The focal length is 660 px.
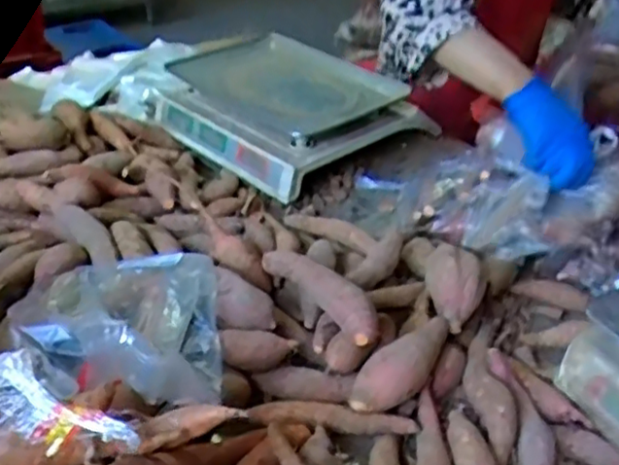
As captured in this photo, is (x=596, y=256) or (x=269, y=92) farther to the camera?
(x=269, y=92)

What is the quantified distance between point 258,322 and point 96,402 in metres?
0.21

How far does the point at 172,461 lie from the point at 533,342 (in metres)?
0.40

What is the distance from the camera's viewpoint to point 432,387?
0.63 m

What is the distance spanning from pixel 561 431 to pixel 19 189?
65.2 cm

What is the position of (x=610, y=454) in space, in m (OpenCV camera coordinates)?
(0.259, 0.191, 0.569)

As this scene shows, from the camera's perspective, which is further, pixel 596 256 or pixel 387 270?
pixel 596 256

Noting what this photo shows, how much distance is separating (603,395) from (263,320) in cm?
31.4

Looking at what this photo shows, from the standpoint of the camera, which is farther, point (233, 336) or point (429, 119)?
point (429, 119)

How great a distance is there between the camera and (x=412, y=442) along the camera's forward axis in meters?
0.59

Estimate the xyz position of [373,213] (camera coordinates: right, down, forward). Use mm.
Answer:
(89, -26, 916)

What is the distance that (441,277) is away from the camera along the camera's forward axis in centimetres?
68.9

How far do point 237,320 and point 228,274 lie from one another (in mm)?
45

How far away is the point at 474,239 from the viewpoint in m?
0.78

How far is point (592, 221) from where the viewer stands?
727 millimetres

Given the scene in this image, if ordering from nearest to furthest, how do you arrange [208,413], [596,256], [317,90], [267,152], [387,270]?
[208,413]
[387,270]
[596,256]
[267,152]
[317,90]

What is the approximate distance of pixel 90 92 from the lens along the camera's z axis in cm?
115.1

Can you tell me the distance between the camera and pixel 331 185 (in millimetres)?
964

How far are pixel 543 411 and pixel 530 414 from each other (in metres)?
0.02

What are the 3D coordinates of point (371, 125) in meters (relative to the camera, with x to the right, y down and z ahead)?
(0.091, -0.155, 0.966)

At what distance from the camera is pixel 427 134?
109.2 cm

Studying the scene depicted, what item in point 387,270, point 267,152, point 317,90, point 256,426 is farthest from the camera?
point 317,90

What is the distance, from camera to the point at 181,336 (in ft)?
1.89
